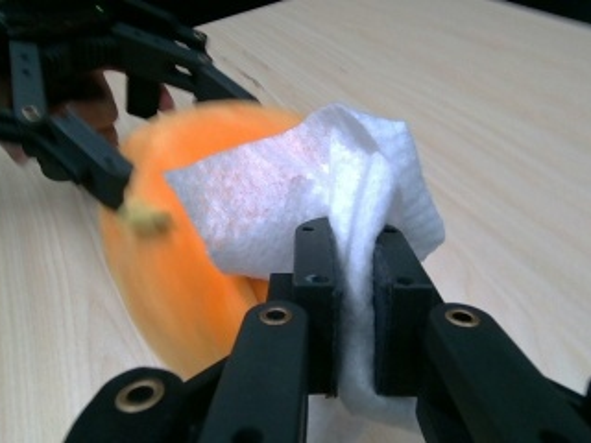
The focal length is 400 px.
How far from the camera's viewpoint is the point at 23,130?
0.147 meters

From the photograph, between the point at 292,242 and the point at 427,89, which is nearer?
the point at 292,242

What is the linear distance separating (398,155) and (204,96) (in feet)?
0.439

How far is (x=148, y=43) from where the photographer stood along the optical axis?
0.195 metres

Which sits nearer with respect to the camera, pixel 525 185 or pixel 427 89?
pixel 525 185

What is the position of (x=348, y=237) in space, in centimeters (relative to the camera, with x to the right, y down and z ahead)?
(1.2, 0.4, 9.3)

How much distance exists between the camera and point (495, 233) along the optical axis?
235 mm

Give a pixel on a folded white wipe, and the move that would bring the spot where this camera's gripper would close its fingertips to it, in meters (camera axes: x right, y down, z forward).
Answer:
[320,198], offset (-0.005, -0.012, -0.008)

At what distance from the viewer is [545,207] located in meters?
0.245

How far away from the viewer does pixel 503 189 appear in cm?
25.9

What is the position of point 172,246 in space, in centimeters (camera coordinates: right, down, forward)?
(-3.6, 0.7, 12.0)

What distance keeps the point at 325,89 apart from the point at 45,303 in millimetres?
279

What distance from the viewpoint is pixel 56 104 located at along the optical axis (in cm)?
20.7

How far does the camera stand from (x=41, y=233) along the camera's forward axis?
10.73 inches

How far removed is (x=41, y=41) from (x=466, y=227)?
23.7 cm

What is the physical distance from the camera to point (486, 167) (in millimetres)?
276

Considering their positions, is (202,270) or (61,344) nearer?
(202,270)

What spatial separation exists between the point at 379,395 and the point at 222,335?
0.161 ft
